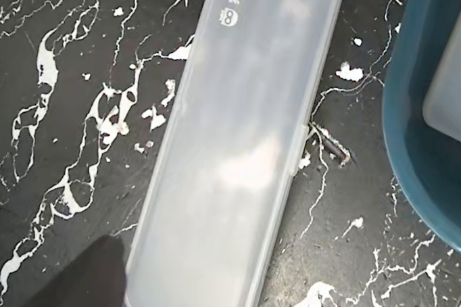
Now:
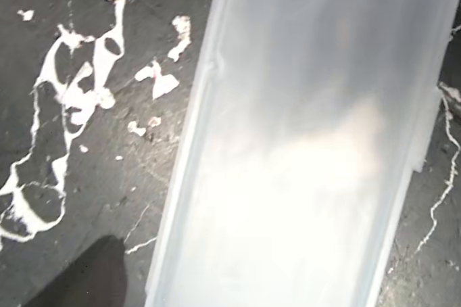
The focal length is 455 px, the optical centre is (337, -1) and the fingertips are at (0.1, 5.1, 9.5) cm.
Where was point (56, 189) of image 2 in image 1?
[89, 184]
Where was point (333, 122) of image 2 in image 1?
[251, 147]
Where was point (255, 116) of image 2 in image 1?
[206, 142]
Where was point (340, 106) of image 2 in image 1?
[256, 137]
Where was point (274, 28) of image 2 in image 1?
[219, 88]
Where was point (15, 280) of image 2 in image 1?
[57, 244]
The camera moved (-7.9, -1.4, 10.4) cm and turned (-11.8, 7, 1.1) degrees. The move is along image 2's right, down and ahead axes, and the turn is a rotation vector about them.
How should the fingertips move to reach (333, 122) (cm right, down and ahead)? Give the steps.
Match in image 1: (251, 147)
Lens distortion: small
Corrected for the turn = (251, 147) rotated by (11.8, -7, -1.1) degrees = (199, 53)
Shift in x = 199 - 333 = -134 px
Pixels from centre = 199 - 337 = -138 px
Depth = (focal length · move right - pixels from centre · move ahead) / shift = (455 · (-7.9) - (-138) · 10.4) / (-134) = (-3594.5 - (-1435.2)) / (-134) = -2159.3 / (-134) = 16.1 cm
Right of the camera ≈ -0.1 cm
Down from the camera ≈ 4.0 cm
From the fingertips = (right, down, depth) - fingertips = (-0.1, 4.0, 16.1) - (0.1, 5.1, 9.5) = (-0.2, -1.1, 6.6) cm
Would the fingertips close on that exact spot? no
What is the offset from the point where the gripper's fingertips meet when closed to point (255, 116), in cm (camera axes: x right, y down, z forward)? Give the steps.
Match in image 1: (206, 142)
Lens distortion: small
Corrected for the turn = (206, 142) rotated by (11.8, -7, -1.1) degrees = (152, 51)
Shift in x = 152 - 255 = -103 px
Pixels from centre = 152 - 337 = -185 px
Depth = (focal length · move right - pixels from centre · move ahead) / shift = (455 · (-7.9) - (-185) · 10.4) / (-103) = (-3594.5 - (-1924)) / (-103) = -1670.5 / (-103) = 16.2 cm
Right of the camera ≈ -2.9 cm
Down from the camera ≈ 3.9 cm
From the fingertips = (right, down, depth) - fingertips = (-2.9, 3.9, 16.2) - (0.1, 5.1, 9.5) = (-3.0, -1.2, 6.7) cm
Would the fingertips close on that exact spot? no
